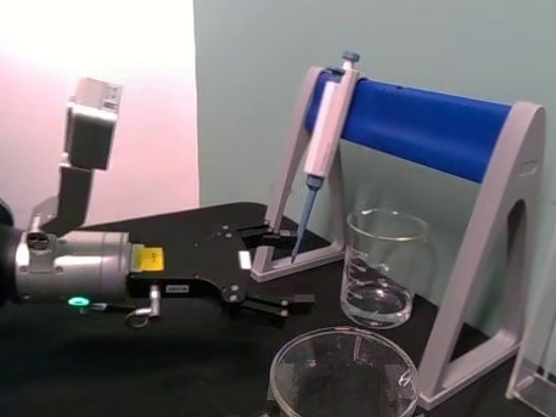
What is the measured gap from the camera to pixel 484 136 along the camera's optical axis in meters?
0.40

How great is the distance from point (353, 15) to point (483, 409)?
0.51 m

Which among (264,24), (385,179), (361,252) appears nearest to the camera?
(361,252)

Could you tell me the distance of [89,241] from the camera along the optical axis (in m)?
0.37

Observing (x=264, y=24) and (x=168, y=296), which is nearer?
(x=168, y=296)

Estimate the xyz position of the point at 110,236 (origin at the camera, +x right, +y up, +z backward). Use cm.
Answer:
(-13.1, -2.2, -38.6)

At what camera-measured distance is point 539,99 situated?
44.6 cm

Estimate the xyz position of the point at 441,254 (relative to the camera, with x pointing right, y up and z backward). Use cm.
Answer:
(20.4, -5.8, -58.4)

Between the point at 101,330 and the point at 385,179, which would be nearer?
the point at 101,330

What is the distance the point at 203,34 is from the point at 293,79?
1.087 feet

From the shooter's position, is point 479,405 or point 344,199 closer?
point 479,405

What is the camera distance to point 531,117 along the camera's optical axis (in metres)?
0.36

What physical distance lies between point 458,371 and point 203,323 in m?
0.28

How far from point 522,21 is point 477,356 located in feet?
1.10

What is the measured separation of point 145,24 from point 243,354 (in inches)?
29.66

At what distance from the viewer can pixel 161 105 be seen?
1062mm

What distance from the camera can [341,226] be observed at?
70.3 cm

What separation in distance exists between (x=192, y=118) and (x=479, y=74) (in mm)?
734

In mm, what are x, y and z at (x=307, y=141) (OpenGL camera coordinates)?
(36, 80, -579)

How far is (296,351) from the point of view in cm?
16.6

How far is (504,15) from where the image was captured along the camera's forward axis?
1.525 ft

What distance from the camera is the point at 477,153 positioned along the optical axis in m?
0.40

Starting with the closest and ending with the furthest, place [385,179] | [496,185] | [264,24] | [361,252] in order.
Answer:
[496,185]
[361,252]
[385,179]
[264,24]
